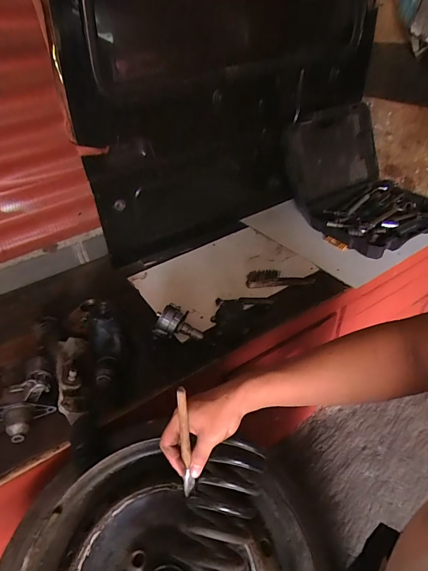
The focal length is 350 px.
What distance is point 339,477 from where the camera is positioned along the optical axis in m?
1.25

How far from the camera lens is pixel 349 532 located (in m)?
1.11

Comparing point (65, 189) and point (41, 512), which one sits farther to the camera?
point (65, 189)

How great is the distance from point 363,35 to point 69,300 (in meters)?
1.55

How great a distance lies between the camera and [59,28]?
31.22 inches

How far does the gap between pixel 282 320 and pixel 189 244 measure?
0.44m

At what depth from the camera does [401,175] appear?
137.3 cm

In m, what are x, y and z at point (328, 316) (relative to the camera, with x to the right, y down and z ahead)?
(0.351, 0.094, 1.059)

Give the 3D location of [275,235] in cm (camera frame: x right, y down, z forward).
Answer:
(22.9, -18.9, 130.0)

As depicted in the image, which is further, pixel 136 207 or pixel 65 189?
pixel 136 207

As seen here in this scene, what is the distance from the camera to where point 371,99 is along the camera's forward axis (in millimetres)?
1324

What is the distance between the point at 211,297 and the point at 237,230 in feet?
1.29

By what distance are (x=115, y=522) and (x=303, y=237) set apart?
104.2 centimetres

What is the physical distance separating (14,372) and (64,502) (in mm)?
364

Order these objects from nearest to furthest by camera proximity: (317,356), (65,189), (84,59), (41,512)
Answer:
1. (317,356)
2. (41,512)
3. (84,59)
4. (65,189)

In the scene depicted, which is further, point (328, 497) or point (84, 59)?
point (328, 497)

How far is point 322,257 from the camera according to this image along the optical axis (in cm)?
116.0

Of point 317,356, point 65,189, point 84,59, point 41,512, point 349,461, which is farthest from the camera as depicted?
point 349,461

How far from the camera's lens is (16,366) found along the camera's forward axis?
2.525ft

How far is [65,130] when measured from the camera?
90.7 centimetres

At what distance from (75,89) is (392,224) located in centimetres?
105.5

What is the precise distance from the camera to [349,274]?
1.09 metres

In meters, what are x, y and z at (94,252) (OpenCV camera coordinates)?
(-0.428, -0.117, 1.237)
